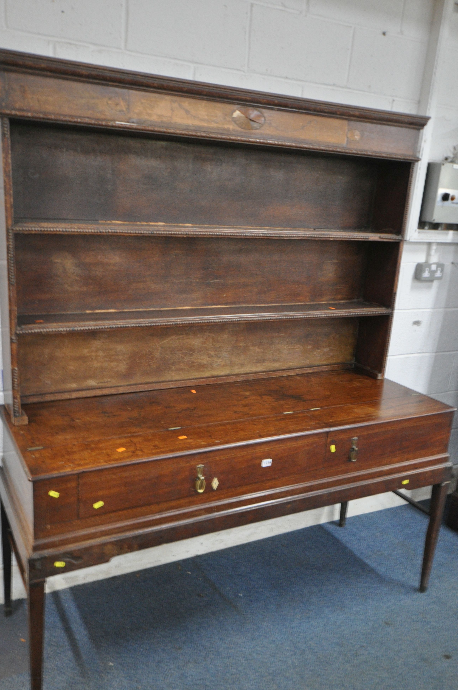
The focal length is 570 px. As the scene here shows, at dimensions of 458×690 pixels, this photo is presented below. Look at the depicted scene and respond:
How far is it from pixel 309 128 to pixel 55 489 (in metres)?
1.45

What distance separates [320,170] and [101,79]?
981mm

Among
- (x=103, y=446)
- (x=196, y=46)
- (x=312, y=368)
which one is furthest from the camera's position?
(x=312, y=368)

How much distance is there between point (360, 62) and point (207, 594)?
2.28 metres

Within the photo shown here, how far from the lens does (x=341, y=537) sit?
2795 millimetres

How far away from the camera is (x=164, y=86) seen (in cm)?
173

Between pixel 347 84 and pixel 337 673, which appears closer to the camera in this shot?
pixel 337 673

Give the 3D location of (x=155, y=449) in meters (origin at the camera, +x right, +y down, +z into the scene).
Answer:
(-0.22, 0.31, 1.70)

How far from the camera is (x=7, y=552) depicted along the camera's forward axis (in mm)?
2035

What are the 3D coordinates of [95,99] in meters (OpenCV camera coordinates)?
(-0.39, -0.72, 1.68)

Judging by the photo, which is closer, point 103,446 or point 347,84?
point 103,446

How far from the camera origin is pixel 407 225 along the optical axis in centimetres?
264

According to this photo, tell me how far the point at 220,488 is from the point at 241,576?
845 millimetres

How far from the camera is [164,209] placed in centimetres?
206

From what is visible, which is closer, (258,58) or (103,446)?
(103,446)

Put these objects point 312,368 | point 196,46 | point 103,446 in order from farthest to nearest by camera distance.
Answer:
1. point 312,368
2. point 196,46
3. point 103,446

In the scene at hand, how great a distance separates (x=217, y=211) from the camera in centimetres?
216

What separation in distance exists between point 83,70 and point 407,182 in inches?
50.7

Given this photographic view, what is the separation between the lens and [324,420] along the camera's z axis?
1996 millimetres

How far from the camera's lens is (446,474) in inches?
89.0

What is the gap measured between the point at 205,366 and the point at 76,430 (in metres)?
0.66

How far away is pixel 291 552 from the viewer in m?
2.64

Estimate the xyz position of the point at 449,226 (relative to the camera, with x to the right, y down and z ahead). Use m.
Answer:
(1.08, -0.58, 2.82)
